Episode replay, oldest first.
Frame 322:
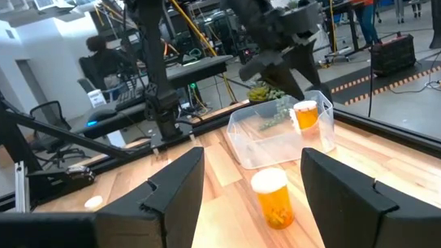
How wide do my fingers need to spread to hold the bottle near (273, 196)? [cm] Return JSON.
{"estimate_cm": 4}
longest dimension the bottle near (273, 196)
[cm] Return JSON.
{"estimate_cm": 8}
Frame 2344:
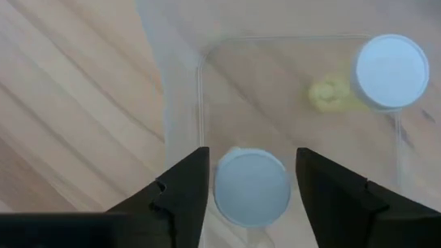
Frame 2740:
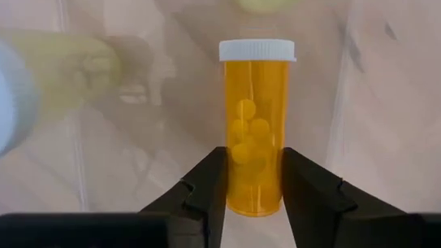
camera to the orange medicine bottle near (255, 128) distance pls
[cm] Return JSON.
{"estimate_cm": 9}
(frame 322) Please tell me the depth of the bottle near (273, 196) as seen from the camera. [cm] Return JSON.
{"estimate_cm": 32}
